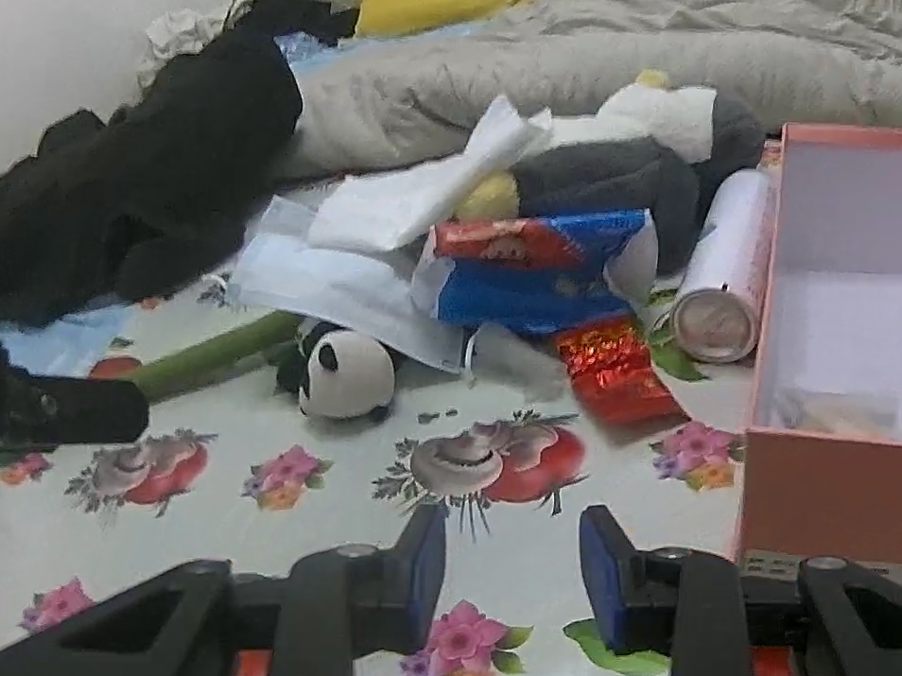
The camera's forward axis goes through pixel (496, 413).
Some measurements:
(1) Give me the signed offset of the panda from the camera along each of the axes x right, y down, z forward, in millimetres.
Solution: -104, 7, 424
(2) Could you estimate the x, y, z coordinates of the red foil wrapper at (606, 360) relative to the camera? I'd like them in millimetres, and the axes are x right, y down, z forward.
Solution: 62, 0, 441
